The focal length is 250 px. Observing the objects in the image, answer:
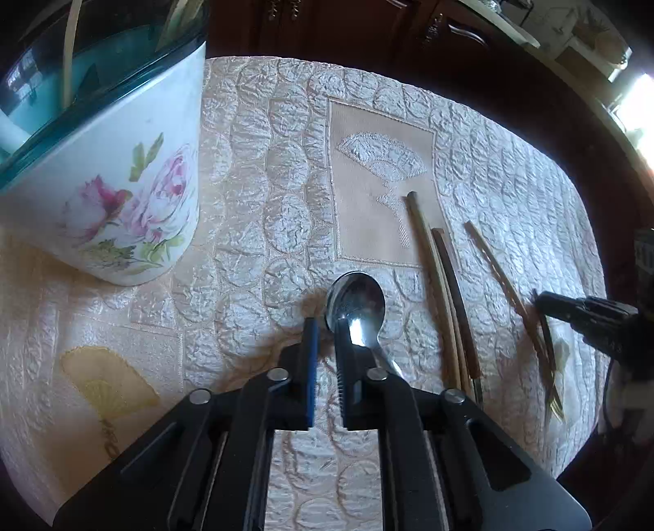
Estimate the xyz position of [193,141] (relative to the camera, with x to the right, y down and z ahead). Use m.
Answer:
(-0.055, -0.053, 0.087)

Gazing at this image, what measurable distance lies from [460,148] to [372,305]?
18.7cm

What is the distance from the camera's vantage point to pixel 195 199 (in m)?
0.121

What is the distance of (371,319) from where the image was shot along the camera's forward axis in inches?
5.42

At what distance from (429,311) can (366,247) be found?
5.9cm

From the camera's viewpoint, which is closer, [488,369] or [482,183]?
[488,369]

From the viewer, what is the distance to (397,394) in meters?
0.065

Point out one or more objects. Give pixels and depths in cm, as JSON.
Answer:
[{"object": "quilted cloth", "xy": [254, 213], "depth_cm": 15.3}, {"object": "metal spoon", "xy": [357, 304], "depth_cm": 13.2}, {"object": "flowered cup", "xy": [126, 191], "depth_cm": 6.0}]

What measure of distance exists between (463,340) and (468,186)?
0.153 m

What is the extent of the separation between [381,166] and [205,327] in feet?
0.564

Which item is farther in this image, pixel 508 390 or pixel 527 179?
pixel 527 179

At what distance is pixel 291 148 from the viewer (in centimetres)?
17.2

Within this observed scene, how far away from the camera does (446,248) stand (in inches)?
6.86

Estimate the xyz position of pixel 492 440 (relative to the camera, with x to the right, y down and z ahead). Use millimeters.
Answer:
(45, 46, 43)

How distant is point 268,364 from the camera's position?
0.121 metres

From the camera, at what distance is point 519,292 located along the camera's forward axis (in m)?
0.184

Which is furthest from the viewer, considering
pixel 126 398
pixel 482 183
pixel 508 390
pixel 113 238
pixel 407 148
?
pixel 482 183

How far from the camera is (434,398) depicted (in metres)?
0.066
